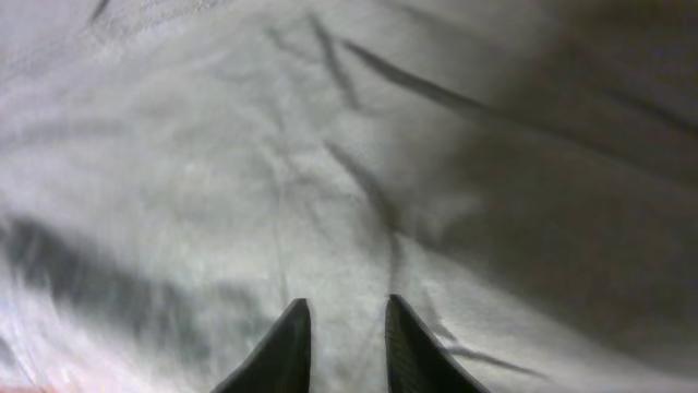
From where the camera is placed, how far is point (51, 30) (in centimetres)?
19.5

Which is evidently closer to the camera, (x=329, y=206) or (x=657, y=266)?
(x=657, y=266)

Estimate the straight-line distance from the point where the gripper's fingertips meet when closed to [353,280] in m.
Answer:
0.064

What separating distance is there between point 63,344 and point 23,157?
15.1 cm

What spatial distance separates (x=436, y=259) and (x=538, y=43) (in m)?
0.083

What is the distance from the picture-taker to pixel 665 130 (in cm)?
10.4

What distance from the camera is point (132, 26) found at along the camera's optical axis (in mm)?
172

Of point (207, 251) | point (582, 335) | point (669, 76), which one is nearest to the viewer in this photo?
point (669, 76)

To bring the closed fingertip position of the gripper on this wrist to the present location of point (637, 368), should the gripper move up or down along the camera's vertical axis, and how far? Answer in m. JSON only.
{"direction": "down", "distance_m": 0.026}

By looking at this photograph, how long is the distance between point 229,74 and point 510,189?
126mm

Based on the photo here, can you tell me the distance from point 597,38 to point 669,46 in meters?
0.018

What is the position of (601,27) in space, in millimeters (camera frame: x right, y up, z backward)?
(76, 50, -104)

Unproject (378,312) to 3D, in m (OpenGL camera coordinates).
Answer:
(0.015, -0.053, -0.158)

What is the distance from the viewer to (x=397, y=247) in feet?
0.482

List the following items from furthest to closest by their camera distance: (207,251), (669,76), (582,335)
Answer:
(207,251) → (582,335) → (669,76)

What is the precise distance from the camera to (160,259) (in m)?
0.207

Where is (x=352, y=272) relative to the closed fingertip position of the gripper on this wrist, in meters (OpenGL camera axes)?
(0.003, 0.000, -0.063)

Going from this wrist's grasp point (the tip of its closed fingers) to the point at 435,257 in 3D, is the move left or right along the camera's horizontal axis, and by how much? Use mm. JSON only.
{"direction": "right", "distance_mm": 36}

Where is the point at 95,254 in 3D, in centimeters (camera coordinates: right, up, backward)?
(-16.6, -4.0, -23.3)

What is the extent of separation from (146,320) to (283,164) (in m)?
0.155

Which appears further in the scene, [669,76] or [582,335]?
[582,335]

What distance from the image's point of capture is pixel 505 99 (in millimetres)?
119

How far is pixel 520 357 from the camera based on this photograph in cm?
13.8

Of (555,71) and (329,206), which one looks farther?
(329,206)

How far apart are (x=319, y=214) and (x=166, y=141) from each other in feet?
0.303

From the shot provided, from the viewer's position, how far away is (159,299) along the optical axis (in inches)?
8.56

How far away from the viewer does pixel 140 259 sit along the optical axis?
215 millimetres
